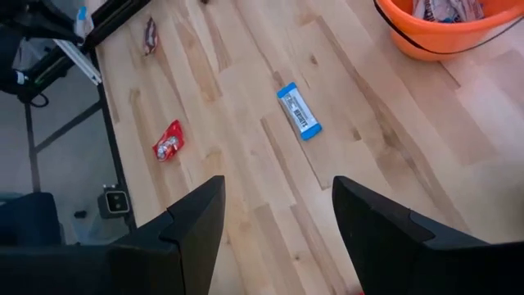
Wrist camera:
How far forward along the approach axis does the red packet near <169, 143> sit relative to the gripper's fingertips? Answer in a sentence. Projected onto the approach axis, the distance from the fingertips to the red packet near <169, 143> comes to 15.2 in.
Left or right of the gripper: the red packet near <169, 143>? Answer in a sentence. Relative to the end effector, the red packet near <169, 143> falls on the left.
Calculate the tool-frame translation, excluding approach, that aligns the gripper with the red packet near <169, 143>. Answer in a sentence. In the gripper's frame, pointing the fingers straight at the red packet near <169, 143> calls for a shift of 7.3 in left and 4.8 in down.
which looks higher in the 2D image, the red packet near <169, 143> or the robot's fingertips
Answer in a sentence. The red packet near <169, 143> is higher in the 2D image.
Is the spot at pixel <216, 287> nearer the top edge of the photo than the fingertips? No.
